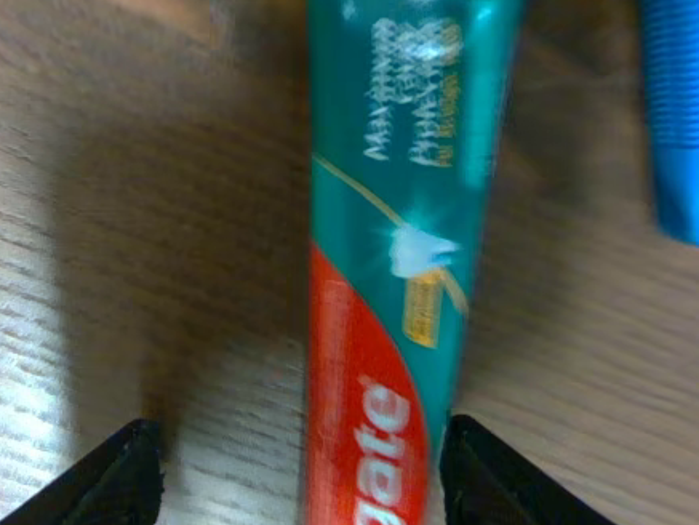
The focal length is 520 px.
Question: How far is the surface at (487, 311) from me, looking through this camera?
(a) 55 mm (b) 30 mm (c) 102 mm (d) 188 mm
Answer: (c)

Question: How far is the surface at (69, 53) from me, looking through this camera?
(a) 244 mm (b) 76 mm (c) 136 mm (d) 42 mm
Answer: (b)

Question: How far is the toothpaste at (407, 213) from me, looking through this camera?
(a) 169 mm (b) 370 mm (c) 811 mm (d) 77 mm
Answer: (d)

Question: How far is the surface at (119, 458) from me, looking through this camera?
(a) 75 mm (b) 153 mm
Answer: (a)

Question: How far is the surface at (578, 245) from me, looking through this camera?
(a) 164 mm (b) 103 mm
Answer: (b)

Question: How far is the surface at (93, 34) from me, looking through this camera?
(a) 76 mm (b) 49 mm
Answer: (a)

